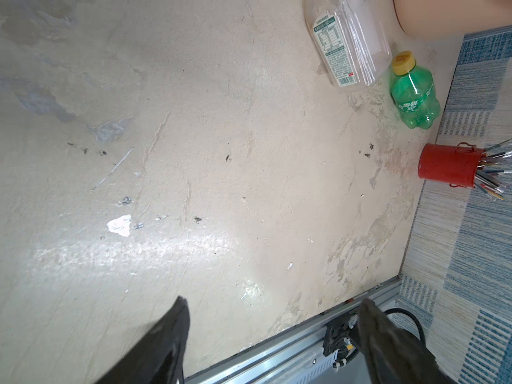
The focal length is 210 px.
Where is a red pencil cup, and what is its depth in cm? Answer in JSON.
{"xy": [448, 163], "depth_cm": 52.3}
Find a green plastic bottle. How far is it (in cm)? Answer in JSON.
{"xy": [412, 85], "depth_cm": 35.9}
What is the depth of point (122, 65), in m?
0.15
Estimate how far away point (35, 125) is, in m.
0.14
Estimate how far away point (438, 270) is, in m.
0.63
